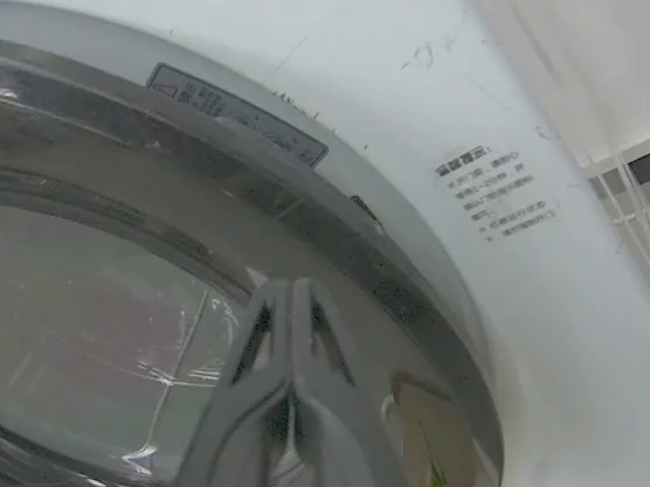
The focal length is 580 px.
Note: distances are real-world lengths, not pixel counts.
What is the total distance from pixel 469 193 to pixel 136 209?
0.409 feet

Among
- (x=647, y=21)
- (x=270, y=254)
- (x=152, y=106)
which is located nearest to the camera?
(x=152, y=106)

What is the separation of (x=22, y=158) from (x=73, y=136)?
0.083 ft

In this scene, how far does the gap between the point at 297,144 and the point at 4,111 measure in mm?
96

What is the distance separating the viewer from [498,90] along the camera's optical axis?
0.199 metres

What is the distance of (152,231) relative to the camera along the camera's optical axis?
0.645 ft

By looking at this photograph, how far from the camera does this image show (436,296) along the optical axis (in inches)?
8.33

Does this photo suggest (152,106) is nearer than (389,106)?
Yes

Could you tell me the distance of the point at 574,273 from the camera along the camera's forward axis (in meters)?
0.247

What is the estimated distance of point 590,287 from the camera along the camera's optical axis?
0.825ft

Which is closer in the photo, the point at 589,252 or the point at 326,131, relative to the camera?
the point at 326,131

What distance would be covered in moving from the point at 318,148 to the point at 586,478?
281 millimetres

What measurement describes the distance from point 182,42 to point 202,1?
1.7 cm

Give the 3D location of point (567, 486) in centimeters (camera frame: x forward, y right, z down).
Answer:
(36.5, 15.1, 15.2)

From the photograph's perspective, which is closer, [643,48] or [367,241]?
[367,241]

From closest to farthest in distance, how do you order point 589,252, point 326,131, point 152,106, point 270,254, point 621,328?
point 152,106
point 270,254
point 326,131
point 589,252
point 621,328

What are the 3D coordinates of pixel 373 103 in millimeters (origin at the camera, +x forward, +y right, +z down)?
(206, 16, -50)

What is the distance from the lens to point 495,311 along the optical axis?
0.268 m

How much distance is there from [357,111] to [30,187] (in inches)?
4.71

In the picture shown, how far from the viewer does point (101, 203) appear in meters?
0.190

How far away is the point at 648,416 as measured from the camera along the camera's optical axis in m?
0.307

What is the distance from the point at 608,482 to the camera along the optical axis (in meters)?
0.356

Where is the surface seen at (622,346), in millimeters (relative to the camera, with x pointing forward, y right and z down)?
(273, 136, 47)
